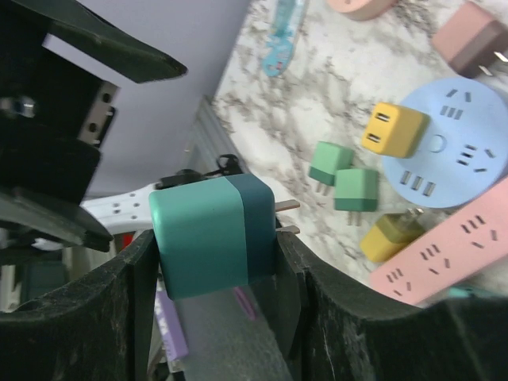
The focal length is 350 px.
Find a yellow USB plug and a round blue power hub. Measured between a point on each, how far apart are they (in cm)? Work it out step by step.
Yellow USB plug: pixel (398, 123), depth: about 27.2 cm
Round blue power hub: pixel (475, 143), depth: about 26.0 cm
Difference across the image: about 5.6 cm
Depth difference = 27.2 - 26.0 = 1.2 cm
Distance = sqrt(difference across the image^2 + depth difference^2) = sqrt(5.6^2 + 1.2^2) = 5.7 cm
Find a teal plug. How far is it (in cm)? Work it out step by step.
Location: (355, 194)
Edges: (335, 195), (377, 198)
Size in the image = sqrt((377 - 335)^2 + (198 - 195)^2) = 42 px
Physical size: about 4.3 cm
Distance = focal length * physical size / size in the image = 350 * 4.3 / 42 = 35.8 cm
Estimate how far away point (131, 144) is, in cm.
76.6
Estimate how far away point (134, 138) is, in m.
0.758
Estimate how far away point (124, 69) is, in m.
0.174
